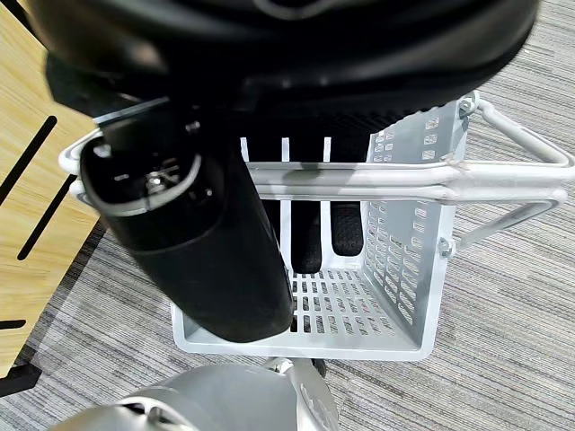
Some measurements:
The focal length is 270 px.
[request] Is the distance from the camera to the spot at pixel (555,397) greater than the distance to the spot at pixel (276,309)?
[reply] Yes
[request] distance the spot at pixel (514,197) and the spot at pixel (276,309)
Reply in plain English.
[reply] Estimated: 4.2 inches.
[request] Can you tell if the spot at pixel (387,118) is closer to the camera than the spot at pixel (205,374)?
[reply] Yes
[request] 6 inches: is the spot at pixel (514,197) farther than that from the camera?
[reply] No
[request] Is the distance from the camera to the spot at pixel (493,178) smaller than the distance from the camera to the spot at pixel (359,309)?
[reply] Yes
